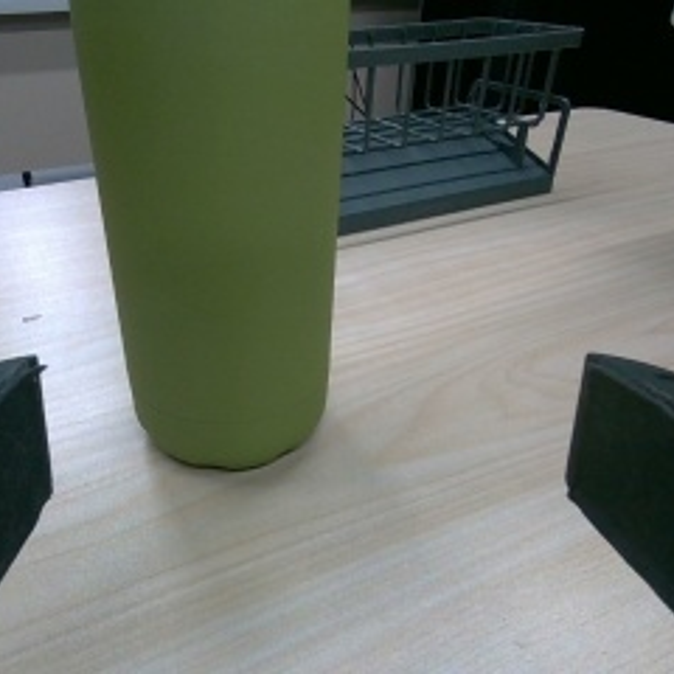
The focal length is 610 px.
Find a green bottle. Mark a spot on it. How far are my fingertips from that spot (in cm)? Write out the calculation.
Where the fingertips would meet: at (312, 378), depth: about 11.4 cm
Green bottle: at (220, 228), depth: about 15.8 cm
Forward = object depth - fingertip depth = 15.8 - 11.4 = 4.4 cm
Right of the fingertips: about -2.0 cm
Down from the fingertips: about -3.6 cm
Distance = sqrt(forward^2 + right^2 + down^2) = sqrt(4.4^2 + (-2.0)^2 + (-3.6)^2) = 6.0 cm
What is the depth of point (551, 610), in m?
0.160
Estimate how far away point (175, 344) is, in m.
0.178
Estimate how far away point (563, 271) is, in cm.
32.8
